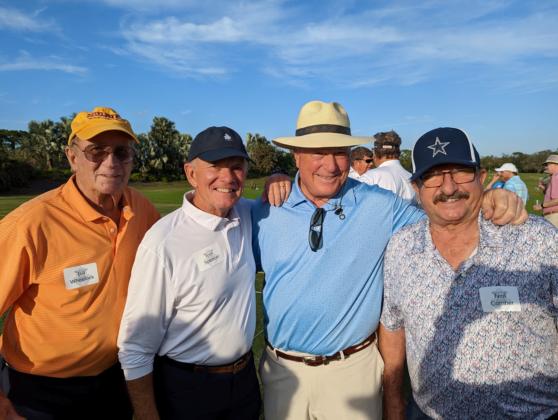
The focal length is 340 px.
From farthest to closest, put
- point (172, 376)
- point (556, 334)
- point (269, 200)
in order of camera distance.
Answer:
1. point (269, 200)
2. point (172, 376)
3. point (556, 334)

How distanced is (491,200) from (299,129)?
5.13ft

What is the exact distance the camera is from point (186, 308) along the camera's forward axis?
243 centimetres

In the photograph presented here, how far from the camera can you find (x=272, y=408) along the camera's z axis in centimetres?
288

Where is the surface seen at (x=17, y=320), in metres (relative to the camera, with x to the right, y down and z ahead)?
(-1.79, 0.76, 2.36)

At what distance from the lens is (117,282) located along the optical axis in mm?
2529

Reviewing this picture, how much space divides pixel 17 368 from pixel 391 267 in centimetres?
269

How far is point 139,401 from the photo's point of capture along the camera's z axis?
2.39m

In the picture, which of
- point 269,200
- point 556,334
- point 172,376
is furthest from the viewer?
point 269,200

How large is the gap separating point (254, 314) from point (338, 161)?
1394 mm

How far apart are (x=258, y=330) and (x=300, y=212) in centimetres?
314

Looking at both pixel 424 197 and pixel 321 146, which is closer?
pixel 424 197

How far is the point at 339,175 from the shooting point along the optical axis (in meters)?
2.79

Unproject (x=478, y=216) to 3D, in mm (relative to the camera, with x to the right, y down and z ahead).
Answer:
(1243, 41, 2146)

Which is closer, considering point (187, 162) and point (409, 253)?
point (409, 253)

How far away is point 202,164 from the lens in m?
2.62

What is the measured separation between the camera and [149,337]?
2350mm

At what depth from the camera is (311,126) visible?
2.87 metres

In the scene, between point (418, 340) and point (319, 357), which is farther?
point (319, 357)

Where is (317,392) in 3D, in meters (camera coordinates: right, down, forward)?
(0.31, 1.45, 2.73)

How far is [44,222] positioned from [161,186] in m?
40.0

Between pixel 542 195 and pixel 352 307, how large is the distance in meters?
33.1

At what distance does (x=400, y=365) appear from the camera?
264cm
